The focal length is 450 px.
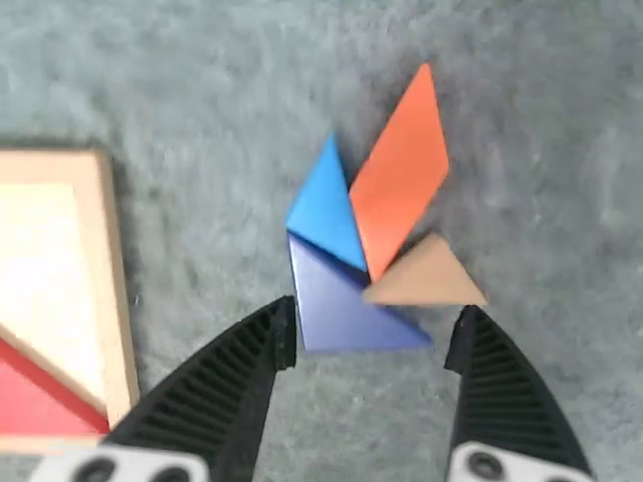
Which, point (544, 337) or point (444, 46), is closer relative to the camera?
point (444, 46)

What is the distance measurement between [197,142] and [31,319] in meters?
0.096

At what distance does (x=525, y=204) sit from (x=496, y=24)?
6.1 cm

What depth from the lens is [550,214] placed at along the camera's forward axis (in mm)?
164

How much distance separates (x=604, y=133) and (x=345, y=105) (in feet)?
0.294

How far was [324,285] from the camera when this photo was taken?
0.166 metres

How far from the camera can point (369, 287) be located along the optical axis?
16.3 centimetres

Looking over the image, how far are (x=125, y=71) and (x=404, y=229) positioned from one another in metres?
0.108

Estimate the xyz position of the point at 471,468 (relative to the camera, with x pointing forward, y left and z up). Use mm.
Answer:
(73, -23, -36)

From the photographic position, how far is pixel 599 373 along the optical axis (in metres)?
0.182

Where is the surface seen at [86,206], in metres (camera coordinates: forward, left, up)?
(0.156, 0.084, 0.012)

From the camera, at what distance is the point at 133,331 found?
17.9 cm

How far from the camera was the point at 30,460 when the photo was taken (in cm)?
19.9

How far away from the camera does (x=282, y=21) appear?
5.82 inches

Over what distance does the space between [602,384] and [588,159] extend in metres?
0.092

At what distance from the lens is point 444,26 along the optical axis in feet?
0.485

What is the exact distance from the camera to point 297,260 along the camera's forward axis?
16.2cm

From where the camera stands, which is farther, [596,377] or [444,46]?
[596,377]

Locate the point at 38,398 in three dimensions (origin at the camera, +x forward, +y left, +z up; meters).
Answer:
(0.176, 0.114, -0.061)

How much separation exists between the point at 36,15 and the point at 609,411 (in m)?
0.259

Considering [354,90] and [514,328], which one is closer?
[354,90]
